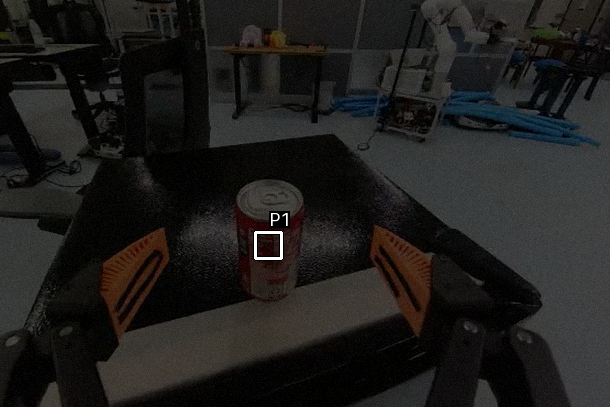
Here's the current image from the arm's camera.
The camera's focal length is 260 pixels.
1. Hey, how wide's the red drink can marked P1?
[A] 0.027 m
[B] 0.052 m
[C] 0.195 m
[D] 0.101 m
B
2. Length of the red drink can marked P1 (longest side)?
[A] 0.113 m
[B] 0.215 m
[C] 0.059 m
A
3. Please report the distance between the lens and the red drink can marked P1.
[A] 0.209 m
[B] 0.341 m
A
